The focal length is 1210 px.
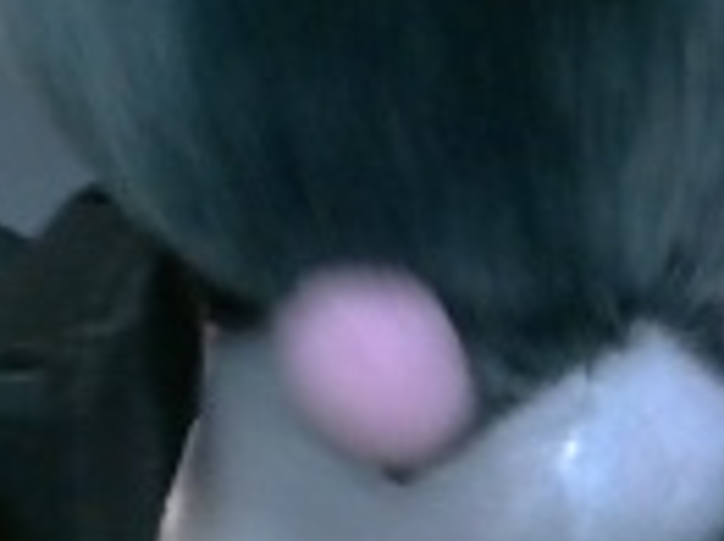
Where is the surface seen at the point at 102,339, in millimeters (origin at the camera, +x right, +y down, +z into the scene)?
(-16, 4, 77)

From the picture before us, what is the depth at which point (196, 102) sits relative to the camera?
75mm

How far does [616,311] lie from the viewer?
0.080 meters

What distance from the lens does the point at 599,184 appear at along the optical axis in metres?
0.074

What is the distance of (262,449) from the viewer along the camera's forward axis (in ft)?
0.291

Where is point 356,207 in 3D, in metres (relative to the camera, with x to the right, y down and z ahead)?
(0.000, -0.004, 0.077)

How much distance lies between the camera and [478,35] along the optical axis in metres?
0.071

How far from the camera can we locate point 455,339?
81mm

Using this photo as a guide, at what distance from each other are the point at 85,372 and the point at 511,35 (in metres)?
0.033

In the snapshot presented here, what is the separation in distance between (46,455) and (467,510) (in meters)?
0.029

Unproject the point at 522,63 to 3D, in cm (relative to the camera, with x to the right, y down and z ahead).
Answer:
(1.0, -1.2, 7.1)

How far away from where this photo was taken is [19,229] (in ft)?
0.671

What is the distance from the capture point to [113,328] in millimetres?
78

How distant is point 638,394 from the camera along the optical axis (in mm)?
83
